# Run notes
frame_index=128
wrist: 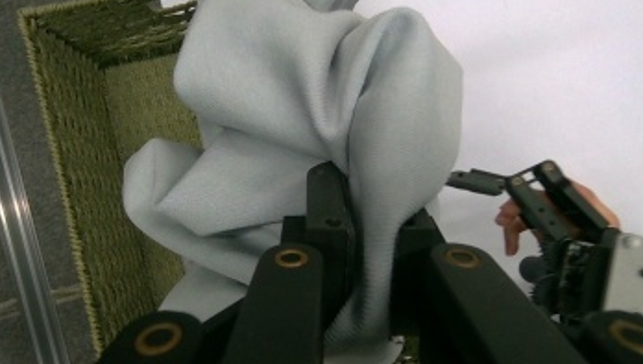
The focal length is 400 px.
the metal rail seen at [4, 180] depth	106.8 centimeters.
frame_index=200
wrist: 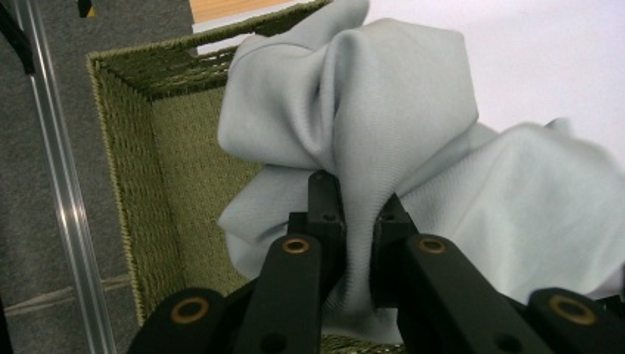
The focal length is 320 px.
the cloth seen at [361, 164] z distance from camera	9.0 centimeters.
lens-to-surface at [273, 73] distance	11.6 centimeters.
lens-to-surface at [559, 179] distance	14.9 centimeters.
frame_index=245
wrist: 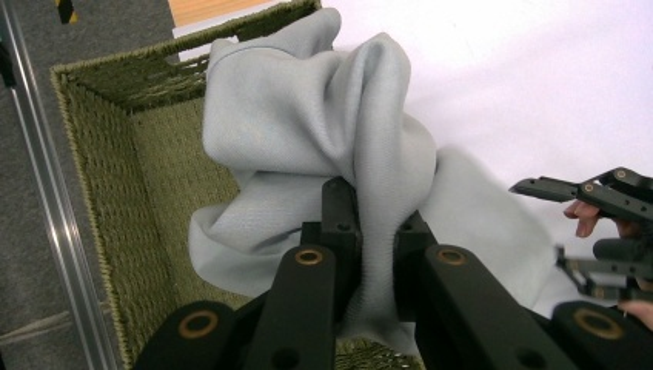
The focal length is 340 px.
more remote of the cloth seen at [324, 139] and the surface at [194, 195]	The surface at [194, 195].
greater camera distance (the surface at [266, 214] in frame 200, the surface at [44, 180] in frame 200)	The surface at [44, 180] in frame 200.
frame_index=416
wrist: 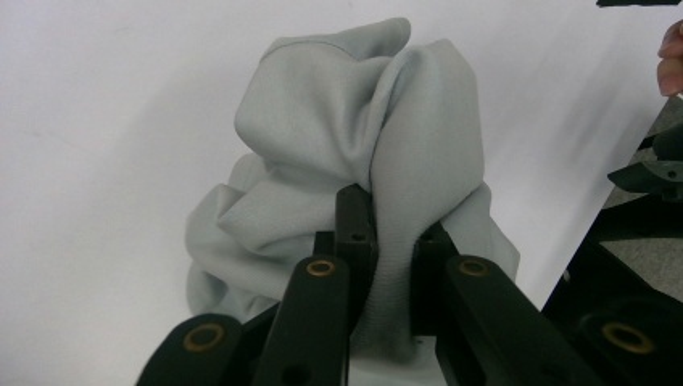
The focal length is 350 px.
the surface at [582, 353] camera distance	5.7 centimeters.
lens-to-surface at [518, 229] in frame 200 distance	15.1 centimeters.
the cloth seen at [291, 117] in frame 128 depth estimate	10.8 centimeters.
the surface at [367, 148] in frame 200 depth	9.0 centimeters.
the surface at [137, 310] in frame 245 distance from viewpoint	32.4 centimeters.
